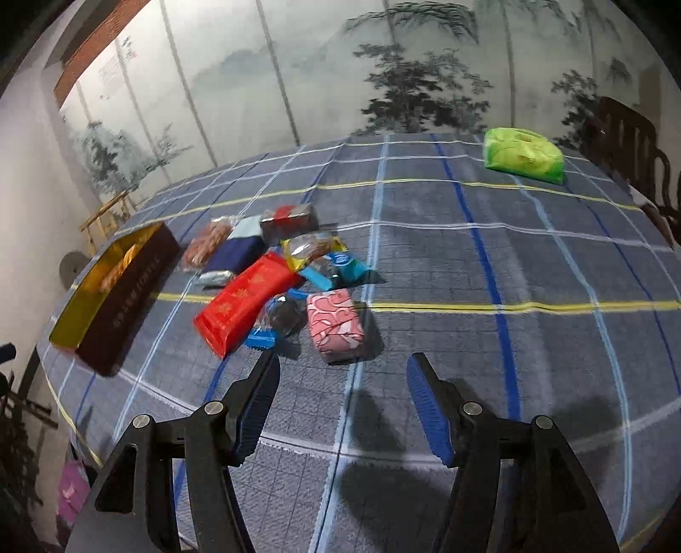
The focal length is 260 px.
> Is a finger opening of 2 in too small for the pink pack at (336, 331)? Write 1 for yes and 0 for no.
0
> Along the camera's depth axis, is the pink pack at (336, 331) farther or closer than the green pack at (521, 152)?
closer
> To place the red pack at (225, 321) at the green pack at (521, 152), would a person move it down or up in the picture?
up
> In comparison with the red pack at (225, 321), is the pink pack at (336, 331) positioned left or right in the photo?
right
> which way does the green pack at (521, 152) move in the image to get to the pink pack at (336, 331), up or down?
down
